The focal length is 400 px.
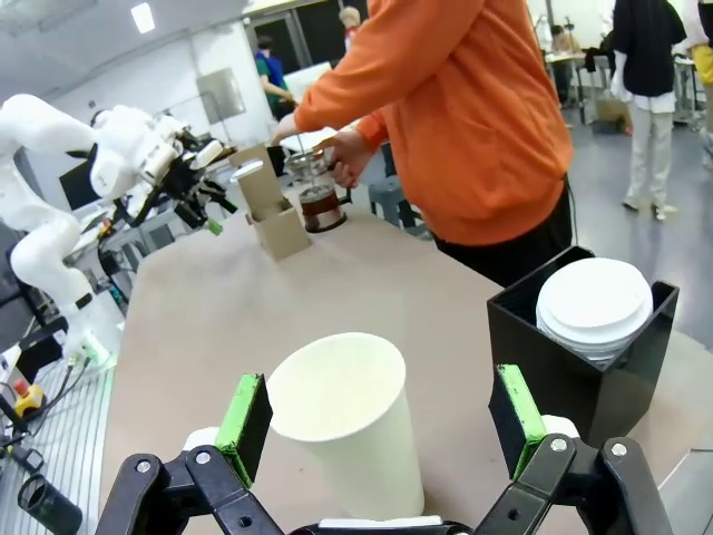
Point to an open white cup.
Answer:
(344, 422)

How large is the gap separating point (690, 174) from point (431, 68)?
3.288 metres

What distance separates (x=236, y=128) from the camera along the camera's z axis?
231.71 inches

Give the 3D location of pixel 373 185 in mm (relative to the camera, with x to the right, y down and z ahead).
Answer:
(108, -578, 2551)

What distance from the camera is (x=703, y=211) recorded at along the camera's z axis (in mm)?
1993

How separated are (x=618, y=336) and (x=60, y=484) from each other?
3.046 ft

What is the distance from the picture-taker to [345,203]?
3.248 ft

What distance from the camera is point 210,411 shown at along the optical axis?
47.9 cm

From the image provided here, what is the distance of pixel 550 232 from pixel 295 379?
598 millimetres

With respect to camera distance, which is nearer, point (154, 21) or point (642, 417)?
point (642, 417)

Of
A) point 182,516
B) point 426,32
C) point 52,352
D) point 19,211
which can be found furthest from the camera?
point 52,352

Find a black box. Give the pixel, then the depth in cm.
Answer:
(525,336), 26.1 cm

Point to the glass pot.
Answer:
(319,204)

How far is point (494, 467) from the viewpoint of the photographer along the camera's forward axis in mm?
316

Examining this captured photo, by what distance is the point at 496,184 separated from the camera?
61.9cm

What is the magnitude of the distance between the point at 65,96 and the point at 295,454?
672.6 centimetres

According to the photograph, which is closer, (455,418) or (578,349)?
(578,349)

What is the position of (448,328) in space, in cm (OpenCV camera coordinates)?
(11.4, 6.5, 49.6)

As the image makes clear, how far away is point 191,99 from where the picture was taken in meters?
5.449

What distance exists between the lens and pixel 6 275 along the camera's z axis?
3015mm
